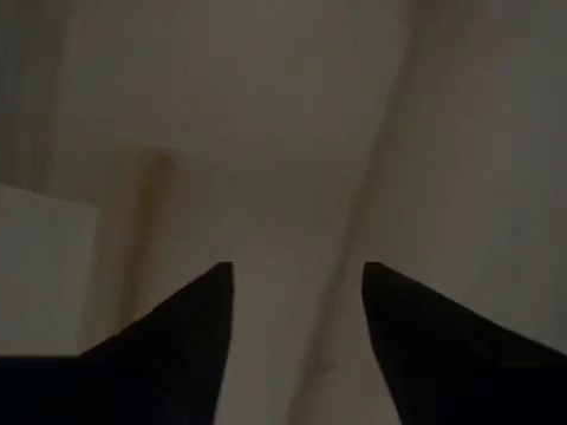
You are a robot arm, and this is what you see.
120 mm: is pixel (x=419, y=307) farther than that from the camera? no
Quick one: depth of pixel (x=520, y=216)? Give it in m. 0.164 m
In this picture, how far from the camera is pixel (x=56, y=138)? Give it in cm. 12.9 cm
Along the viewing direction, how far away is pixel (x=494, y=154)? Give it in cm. 15.5 cm
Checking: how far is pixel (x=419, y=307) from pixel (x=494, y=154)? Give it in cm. 10.5 cm
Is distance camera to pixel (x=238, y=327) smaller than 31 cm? yes
